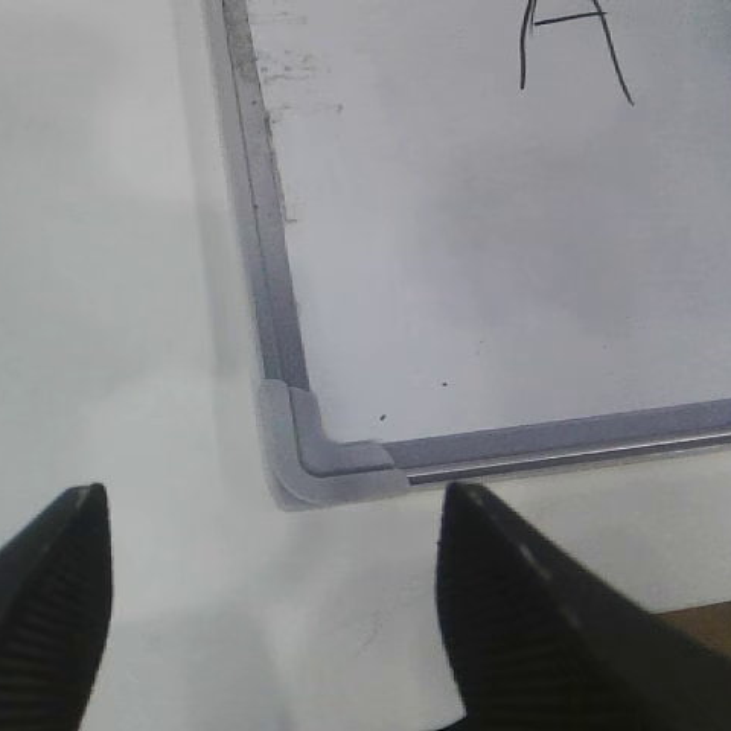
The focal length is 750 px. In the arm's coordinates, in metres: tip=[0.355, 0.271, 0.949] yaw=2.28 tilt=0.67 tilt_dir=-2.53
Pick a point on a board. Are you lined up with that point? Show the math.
Board: pixel (340, 462)
Spot straight below the gripper: (233, 558)
Offset right in the image ≈ 0.038 m
Offset up in the image ≈ 0.033 m
Image right, in the arm's axes = (cos(yaw), sin(yaw)) = (cos(2.28), sin(2.28)) = (-0.651, 0.759)
Image up, in the arm's axes = (-sin(yaw), cos(yaw)) = (-0.759, -0.651)
Move = offset right × image right + offset up × image up = 0.038 × (-0.651, 0.759) + 0.033 × (-0.759, -0.651) = (-0.050, 0.007) m
Target = tip + move = (0.355, 0.271) + (-0.050, 0.007) = (0.305, 0.278) m
Length of the move = √((-0.050)² + 0.007²) = 0.050 m
Lined up (within 0.02 m)? 0.050 ≥ 0.02, so no
